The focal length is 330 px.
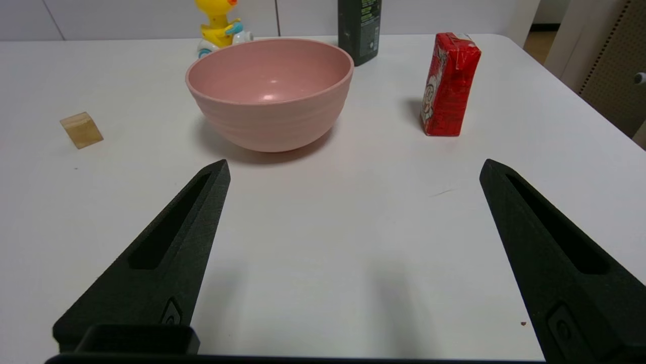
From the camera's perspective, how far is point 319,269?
22.3cm

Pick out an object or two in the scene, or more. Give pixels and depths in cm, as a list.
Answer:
- wide pink bowl [269, 93]: 36.7 cm
- small light-tan wooden cube [81, 130]: 33.3 cm
- red snack carton [448, 85]: 29.8 cm

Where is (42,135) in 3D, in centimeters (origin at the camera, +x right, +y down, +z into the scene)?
(-31.5, -5.4, 36.1)

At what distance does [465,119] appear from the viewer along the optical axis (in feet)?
1.19

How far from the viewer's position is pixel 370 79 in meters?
0.45

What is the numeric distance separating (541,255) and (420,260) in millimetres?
152

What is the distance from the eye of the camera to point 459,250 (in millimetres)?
232

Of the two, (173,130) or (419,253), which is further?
(173,130)

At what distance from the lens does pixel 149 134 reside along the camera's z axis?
0.35m

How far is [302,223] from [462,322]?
0.13 m

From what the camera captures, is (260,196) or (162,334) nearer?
(162,334)

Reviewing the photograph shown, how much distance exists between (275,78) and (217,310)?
25.7cm

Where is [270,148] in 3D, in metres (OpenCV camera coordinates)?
(-0.049, -0.031, 0.290)

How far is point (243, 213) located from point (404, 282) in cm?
13.4

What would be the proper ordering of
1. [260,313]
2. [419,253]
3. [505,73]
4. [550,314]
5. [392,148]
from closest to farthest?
[550,314] → [260,313] → [419,253] → [392,148] → [505,73]

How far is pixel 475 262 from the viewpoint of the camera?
0.735 ft

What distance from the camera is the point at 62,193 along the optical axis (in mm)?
287

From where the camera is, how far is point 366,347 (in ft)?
0.60
